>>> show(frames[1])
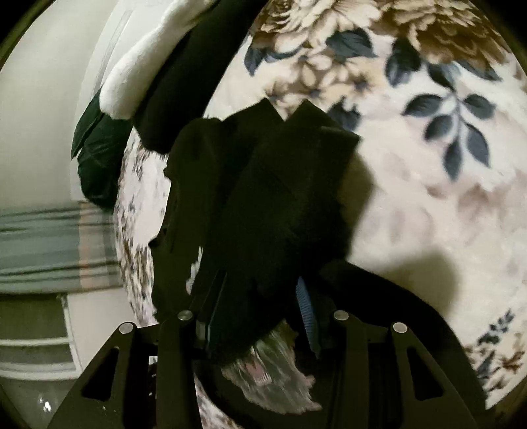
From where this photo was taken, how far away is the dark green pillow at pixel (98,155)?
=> 31.2 inches.
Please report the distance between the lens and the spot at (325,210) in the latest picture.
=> 5.2 inches.
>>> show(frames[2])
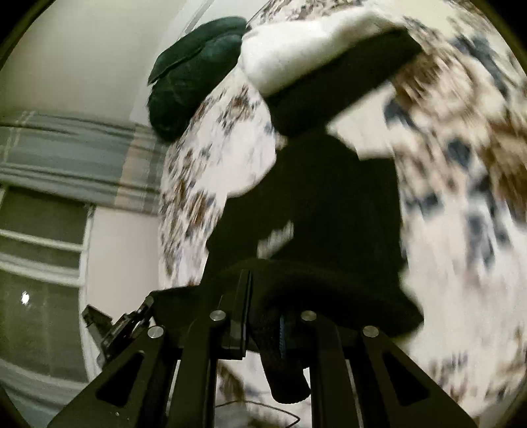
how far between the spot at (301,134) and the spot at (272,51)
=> 6.4 inches.
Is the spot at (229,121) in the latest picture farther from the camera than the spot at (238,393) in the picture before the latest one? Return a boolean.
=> True
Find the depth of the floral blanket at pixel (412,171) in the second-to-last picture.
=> 4.3 inches.
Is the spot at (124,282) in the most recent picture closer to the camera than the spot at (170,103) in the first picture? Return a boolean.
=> False
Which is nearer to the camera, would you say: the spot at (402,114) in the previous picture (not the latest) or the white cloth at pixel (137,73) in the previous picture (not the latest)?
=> The spot at (402,114) in the previous picture (not the latest).
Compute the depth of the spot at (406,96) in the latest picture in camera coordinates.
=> 8.0 inches.
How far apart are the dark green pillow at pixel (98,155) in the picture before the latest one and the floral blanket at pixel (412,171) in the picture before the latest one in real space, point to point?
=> 49.1 inches.
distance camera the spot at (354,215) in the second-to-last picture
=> 5.7 inches.
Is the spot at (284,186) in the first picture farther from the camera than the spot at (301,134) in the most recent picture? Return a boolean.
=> False
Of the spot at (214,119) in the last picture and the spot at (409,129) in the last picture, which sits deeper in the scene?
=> The spot at (214,119) in the last picture.
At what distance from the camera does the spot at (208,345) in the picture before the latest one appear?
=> 2.6 inches.
